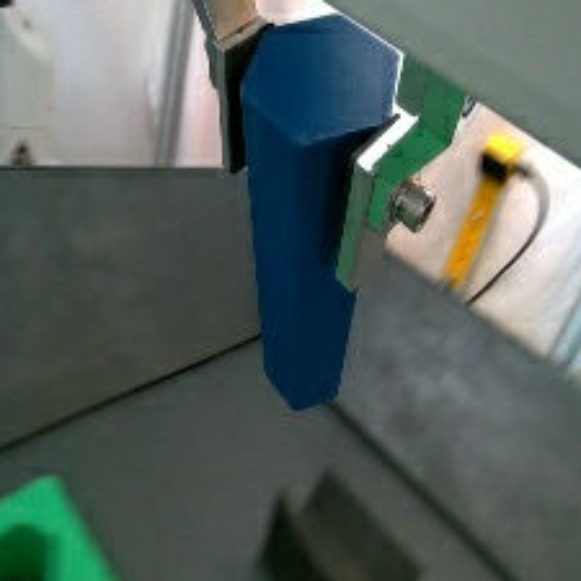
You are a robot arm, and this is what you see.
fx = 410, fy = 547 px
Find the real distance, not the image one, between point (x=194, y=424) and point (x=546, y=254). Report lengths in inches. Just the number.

21.0

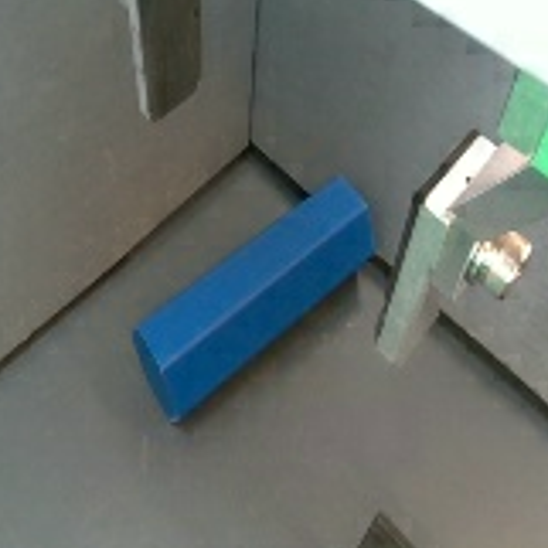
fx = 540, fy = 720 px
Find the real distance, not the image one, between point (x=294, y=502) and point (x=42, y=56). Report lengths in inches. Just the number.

9.8

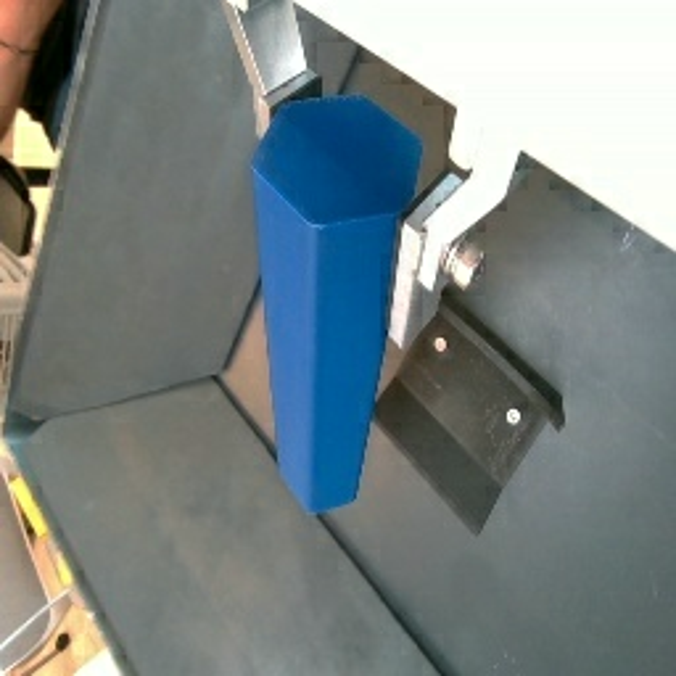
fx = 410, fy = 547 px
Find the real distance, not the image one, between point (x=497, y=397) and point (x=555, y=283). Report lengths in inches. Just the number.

3.3

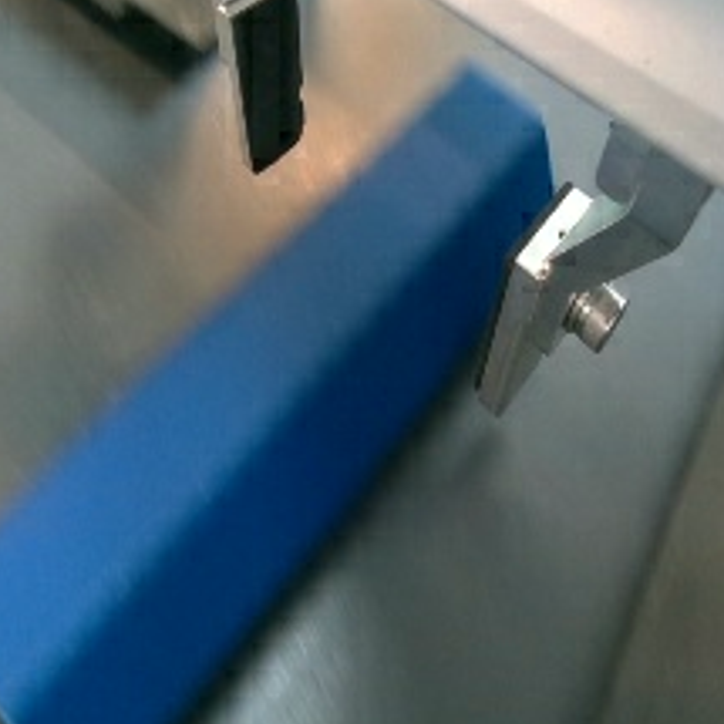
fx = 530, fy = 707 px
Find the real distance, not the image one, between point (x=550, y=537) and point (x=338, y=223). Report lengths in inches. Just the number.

3.2

